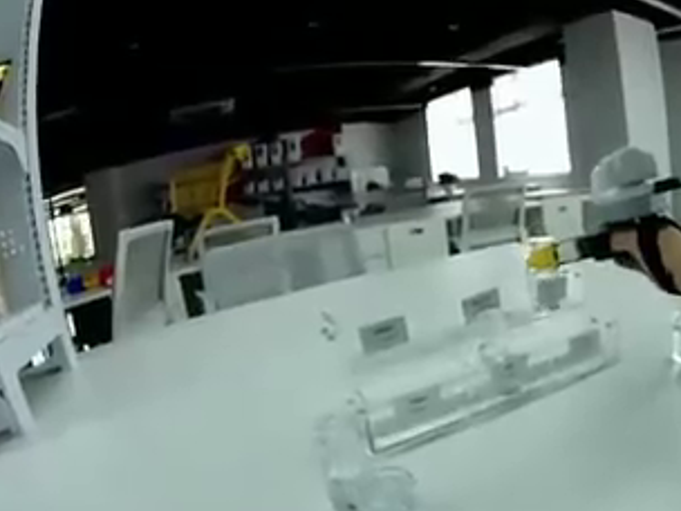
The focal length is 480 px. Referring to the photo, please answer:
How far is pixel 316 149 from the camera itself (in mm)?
5798

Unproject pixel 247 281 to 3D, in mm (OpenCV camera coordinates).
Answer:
(-260, 65, 1307)

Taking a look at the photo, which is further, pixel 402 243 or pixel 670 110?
pixel 670 110

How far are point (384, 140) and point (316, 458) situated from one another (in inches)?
229.90

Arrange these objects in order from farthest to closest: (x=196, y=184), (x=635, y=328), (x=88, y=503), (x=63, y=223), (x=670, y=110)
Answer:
1. (x=63, y=223)
2. (x=670, y=110)
3. (x=196, y=184)
4. (x=635, y=328)
5. (x=88, y=503)

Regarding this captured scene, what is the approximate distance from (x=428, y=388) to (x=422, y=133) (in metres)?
5.921

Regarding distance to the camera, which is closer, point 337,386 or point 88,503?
point 88,503

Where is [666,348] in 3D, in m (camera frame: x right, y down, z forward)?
(0.428, 0.115, 0.513)

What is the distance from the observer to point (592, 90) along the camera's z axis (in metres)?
4.063

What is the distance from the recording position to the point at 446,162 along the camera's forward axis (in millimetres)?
5945

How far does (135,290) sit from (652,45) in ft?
16.287

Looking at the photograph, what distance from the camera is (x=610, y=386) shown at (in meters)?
0.455

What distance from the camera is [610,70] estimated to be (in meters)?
3.797

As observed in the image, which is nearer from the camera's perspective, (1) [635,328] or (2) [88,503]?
(2) [88,503]

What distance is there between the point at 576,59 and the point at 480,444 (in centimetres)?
489.5

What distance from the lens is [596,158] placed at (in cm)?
415.0

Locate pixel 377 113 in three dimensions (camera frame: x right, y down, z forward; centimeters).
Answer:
(40.9, -185.9, 603.5)

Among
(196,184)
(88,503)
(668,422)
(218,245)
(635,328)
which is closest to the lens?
(668,422)

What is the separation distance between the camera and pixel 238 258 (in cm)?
130.5

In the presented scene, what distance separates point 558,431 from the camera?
15.64 inches

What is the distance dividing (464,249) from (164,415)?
2.548m

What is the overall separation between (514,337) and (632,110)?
171.74 inches

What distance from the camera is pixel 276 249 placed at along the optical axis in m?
1.340
